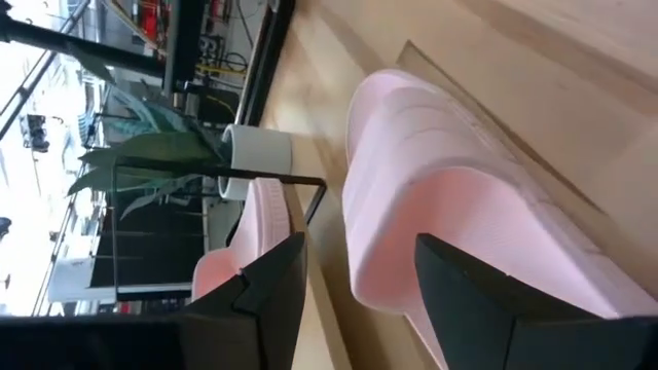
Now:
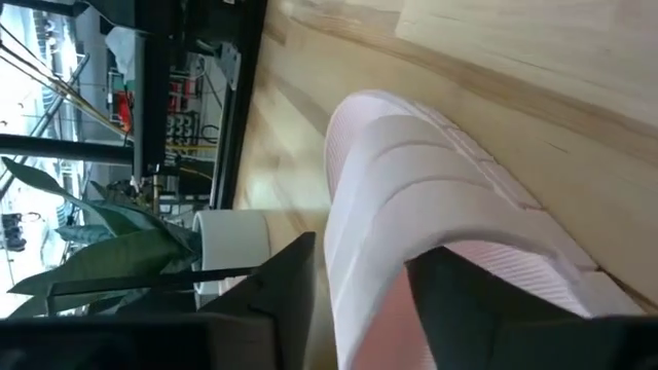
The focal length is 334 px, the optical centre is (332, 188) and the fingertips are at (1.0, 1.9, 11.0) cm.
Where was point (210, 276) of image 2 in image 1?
[241, 174]
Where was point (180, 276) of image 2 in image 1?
[217, 170]
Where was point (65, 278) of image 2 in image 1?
[126, 154]
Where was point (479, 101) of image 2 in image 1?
[505, 41]
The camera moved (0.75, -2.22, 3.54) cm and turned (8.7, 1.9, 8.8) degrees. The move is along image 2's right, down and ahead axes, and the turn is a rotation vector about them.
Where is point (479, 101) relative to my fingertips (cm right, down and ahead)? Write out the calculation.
Match in image 1: (505, 41)
Lens distortion: small
Without the rotation = (505, 41) rotated by (-8.7, -1.9, -8.8) degrees = (463, 78)
Disparity in y = 78 - 101 = -23 px
Pixels from centre = 78 - 188 = -110 px
Depth = (focal length * move down - pixels from centre * move ahead) / disparity = (334 * (-2.22) - (-110) * 3.54) / (-23) = (-741.48 - (-389.4)) / (-23) = -352.08 / (-23) = 15.3 cm
Right of the camera = (x - centre x) * depth / focal length = (479 - 332) * 15.3 / 334 = 6.7 cm
Down from the camera = (y - centre y) * depth / focal length = (101 - 188) * 15.3 / 334 = -4.0 cm
Offset = (right, down, depth) - fingertips = (6.7, -4.0, 15.3) - (1.0, 1.9, 11.0) = (5.7, -5.9, 4.3) cm
Between the fingers? no
